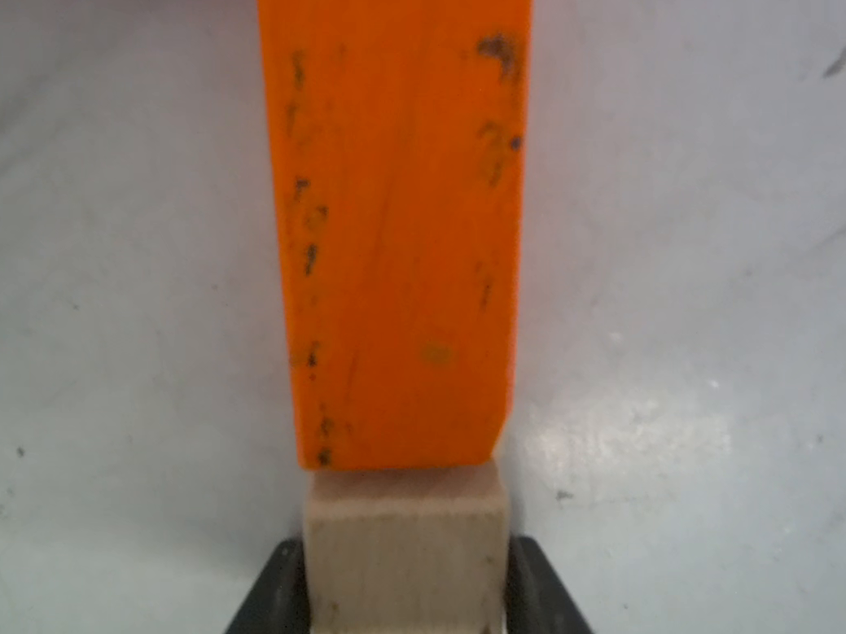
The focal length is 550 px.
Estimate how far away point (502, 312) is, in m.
0.064
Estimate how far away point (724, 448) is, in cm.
8.7
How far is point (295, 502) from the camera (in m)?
0.090
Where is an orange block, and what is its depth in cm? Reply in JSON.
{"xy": [397, 92], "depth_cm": 5.7}
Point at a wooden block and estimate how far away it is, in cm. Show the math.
Pixel: (403, 532)
Edges: (310, 599), (502, 599)
Size in the image = 502 - 310 = 192 px
Real size ≈ 2.7 cm
Distance = focal length · real size / size in the image = 550 · 2.7 / 192 = 7.7 cm
